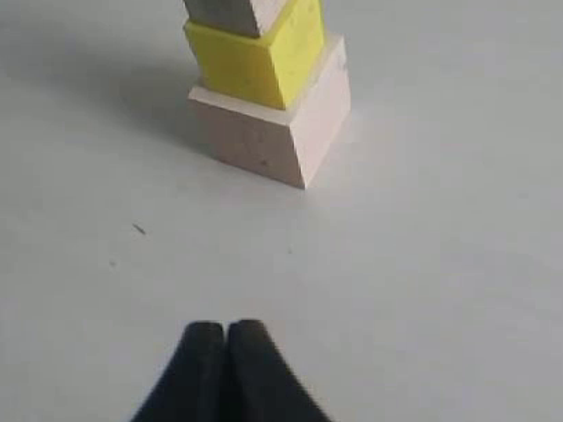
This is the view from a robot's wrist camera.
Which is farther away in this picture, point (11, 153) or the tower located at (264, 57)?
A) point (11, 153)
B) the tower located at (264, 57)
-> A)
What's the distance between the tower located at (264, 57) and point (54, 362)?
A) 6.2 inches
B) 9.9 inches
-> B)
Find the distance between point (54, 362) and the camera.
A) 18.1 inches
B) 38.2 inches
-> A)
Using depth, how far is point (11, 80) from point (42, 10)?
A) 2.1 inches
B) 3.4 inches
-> B)
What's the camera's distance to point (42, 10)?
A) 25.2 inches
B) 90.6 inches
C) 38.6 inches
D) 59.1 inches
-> A)
